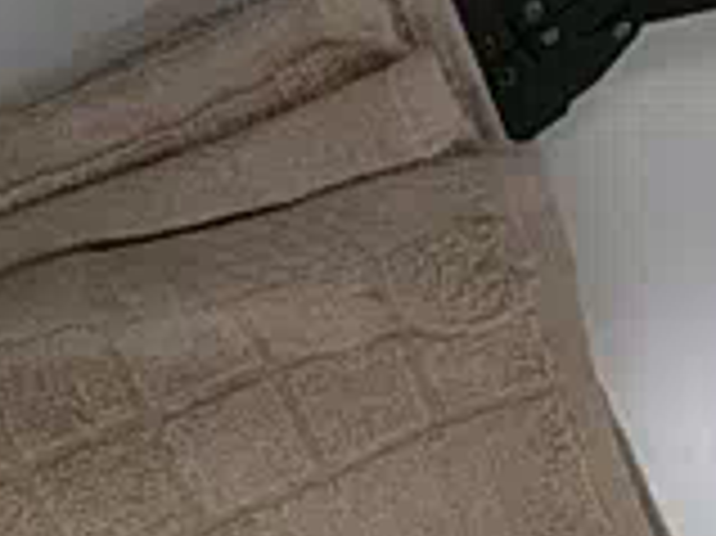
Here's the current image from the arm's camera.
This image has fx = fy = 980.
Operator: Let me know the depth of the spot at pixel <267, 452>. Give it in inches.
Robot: About 9.2 inches
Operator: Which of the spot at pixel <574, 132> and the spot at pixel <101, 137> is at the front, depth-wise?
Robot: The spot at pixel <101, 137>
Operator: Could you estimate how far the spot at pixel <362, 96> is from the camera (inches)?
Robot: About 7.7 inches
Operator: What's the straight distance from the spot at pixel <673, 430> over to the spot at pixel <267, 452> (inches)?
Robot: About 5.1 inches
